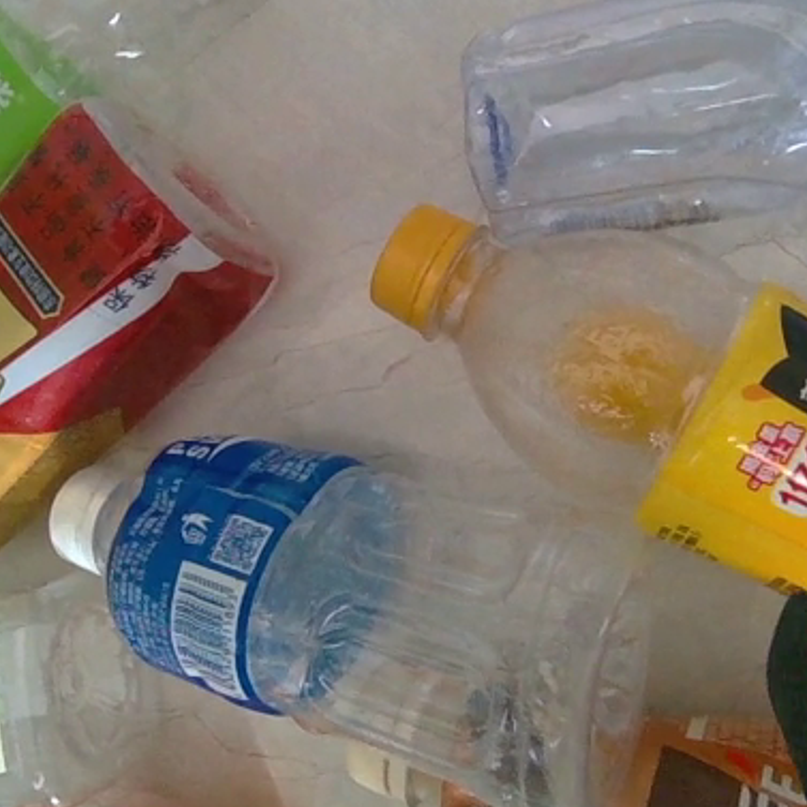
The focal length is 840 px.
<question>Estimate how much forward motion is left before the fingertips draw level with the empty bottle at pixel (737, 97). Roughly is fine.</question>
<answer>Approximately 5 inches.</answer>
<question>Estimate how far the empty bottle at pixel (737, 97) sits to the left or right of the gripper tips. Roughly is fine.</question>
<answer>It's 3 inches right.</answer>
